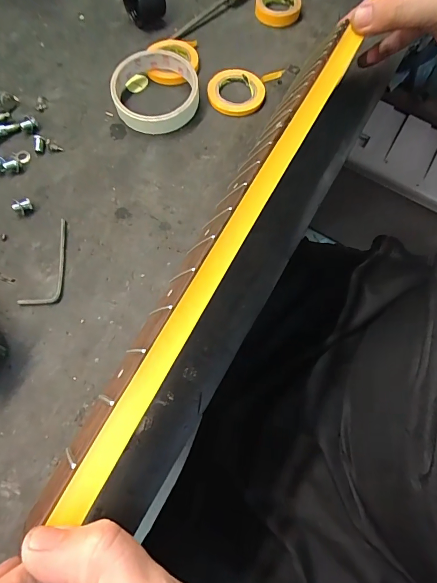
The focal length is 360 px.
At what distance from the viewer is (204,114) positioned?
363 mm

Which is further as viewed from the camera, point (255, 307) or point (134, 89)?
point (134, 89)

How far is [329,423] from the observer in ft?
1.330

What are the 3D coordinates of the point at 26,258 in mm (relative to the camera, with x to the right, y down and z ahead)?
(-165, -28, 305)

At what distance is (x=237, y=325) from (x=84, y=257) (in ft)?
0.471

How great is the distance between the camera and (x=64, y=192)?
0.329 metres

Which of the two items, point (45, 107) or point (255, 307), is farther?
point (45, 107)

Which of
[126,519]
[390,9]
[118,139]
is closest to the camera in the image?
[126,519]

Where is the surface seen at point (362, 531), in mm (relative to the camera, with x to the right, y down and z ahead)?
(146, 243, 362)

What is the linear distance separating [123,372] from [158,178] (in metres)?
0.197

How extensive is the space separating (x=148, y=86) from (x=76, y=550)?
400mm

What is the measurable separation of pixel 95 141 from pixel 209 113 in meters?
0.117

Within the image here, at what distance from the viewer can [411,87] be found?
2.789 ft

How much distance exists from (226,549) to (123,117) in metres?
0.490

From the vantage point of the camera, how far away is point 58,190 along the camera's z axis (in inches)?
12.95

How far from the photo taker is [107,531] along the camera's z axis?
157 millimetres

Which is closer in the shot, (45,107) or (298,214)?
(298,214)

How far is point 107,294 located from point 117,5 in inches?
14.55

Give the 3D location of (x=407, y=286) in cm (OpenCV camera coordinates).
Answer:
(22.3, -0.6, 42.5)

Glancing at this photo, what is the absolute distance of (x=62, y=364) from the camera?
273 mm

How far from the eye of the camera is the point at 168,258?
309 mm

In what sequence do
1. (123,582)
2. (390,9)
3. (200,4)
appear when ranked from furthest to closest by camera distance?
(200,4) > (390,9) > (123,582)

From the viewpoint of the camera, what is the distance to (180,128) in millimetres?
355
